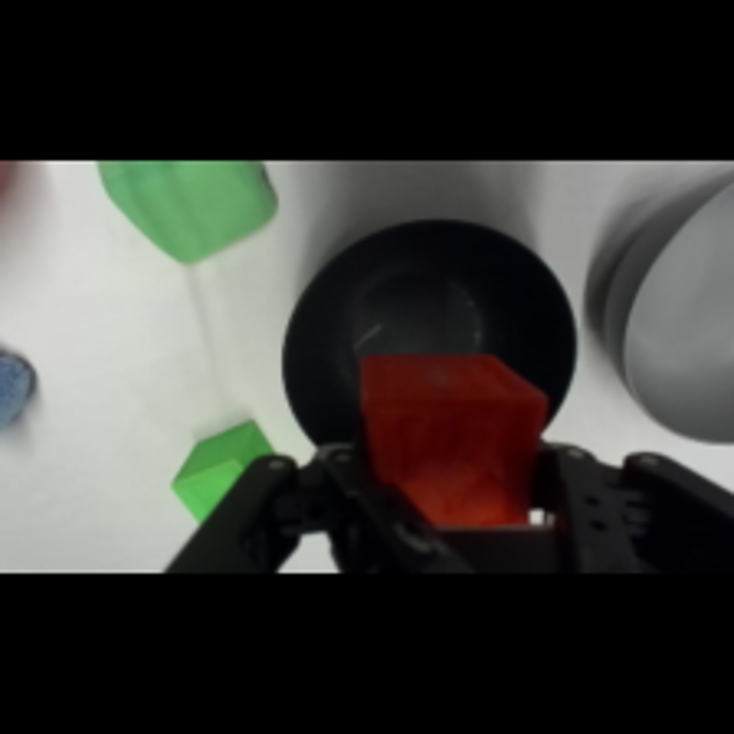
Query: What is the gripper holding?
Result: The gripper is holding a red block.
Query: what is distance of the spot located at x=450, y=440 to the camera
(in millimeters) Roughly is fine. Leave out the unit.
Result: 120
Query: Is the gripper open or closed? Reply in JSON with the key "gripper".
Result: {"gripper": "closed"}
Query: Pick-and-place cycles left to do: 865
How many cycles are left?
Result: There are 865 pick-and-place cycles left.
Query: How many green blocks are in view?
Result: There are two green blocks in view.
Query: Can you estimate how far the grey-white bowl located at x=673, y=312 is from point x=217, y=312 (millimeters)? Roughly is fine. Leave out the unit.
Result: 330
